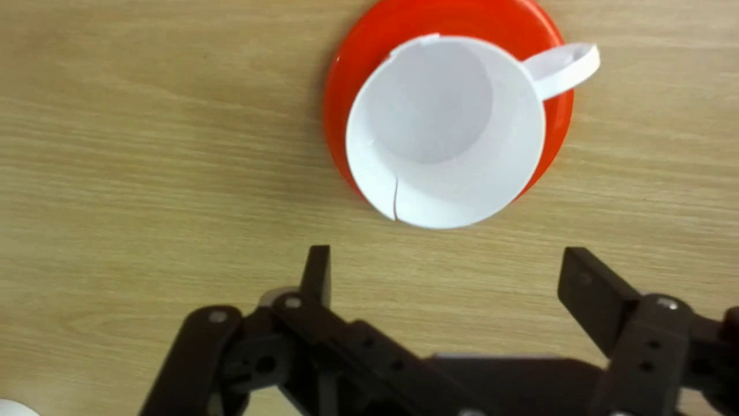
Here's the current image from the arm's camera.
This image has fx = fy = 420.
Which object, the red coaster located at [462, 18] or point [261, 99], has more distance to the camera?
Answer: point [261, 99]
Depth check: is point [373, 85] in front of point [601, 31] from the camera's point of view? Yes or no?
Answer: yes
Please report the distance between the lens and point [348, 139]. (Unit: millimeters) Roughly is fine.
Answer: approximately 165 millimeters
camera to point [649, 145] distance pls
(Unit: millimeters) Roughly is fine.
Answer: approximately 246 millimeters
If you stretched a string from point [601, 31] straight to point [373, 85], how long would it be (millimeters)? Roughly is fine.
Answer: approximately 143 millimeters
Depth to point [583, 141], please. (Unit: millimeters) Roughly is fine.
Answer: approximately 247 millimeters
Based on this photo, what's the distance between the red coaster located at [462, 18] and point [286, 266] (millimeters)? Roughly is fine.
Answer: approximately 191 millimeters
I'd like the distance from the camera to point [286, 266]. (Unit: millimeters) Roughly is fine.
Answer: approximately 296 millimeters
